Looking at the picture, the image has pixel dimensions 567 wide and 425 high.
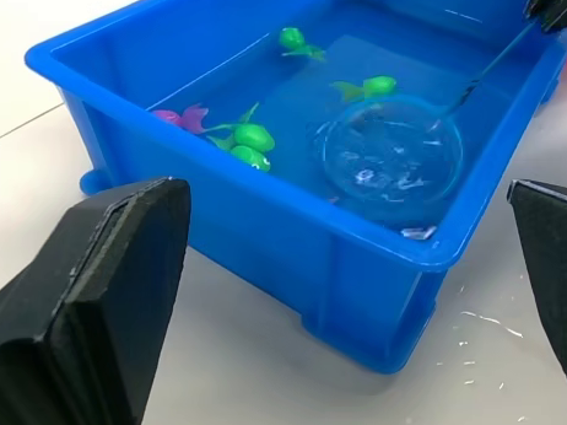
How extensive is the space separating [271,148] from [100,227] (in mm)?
199

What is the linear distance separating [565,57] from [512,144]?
87 mm

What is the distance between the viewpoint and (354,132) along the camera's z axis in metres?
0.28

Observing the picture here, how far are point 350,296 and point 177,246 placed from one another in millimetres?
105

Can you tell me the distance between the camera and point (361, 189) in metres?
0.24

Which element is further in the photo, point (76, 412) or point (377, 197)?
point (377, 197)

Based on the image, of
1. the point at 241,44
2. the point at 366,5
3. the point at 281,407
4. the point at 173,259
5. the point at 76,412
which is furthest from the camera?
the point at 366,5

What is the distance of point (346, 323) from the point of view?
0.641 ft

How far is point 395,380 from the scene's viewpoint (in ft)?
0.63

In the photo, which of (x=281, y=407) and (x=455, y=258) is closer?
(x=455, y=258)

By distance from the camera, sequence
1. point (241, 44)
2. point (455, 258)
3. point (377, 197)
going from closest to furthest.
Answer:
point (455, 258) < point (377, 197) < point (241, 44)

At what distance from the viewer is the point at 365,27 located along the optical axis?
1.226ft

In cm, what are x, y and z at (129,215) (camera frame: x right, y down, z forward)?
(-2.2, 0.1, 7.2)

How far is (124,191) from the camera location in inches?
3.21

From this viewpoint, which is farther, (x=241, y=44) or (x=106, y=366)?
(x=241, y=44)

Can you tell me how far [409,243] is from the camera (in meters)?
0.14

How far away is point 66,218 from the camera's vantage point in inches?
2.91

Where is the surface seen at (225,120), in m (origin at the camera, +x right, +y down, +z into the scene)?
(-0.034, -0.052, 0.283)

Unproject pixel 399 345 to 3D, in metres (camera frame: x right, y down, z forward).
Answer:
(0.047, 0.054, 0.192)

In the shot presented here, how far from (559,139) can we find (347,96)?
0.14 meters

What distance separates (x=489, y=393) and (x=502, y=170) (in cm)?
8.9

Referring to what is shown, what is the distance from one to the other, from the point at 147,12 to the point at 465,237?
0.19 meters

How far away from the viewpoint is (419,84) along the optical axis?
0.32 metres
